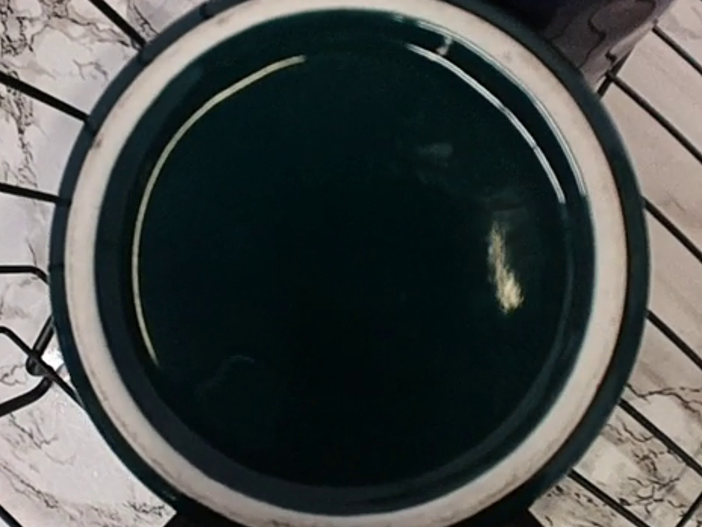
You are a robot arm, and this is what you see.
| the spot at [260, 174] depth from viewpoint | 0.061 meters |
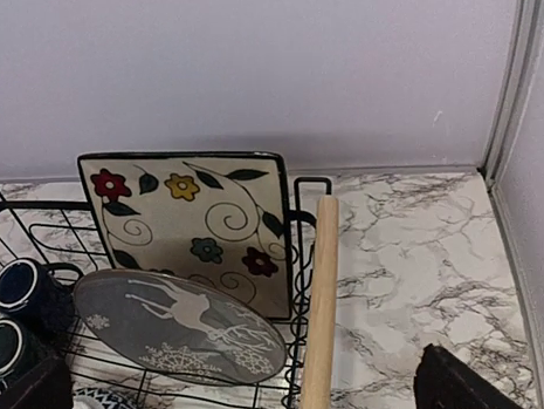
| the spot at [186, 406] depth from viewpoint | 0.415 meters |
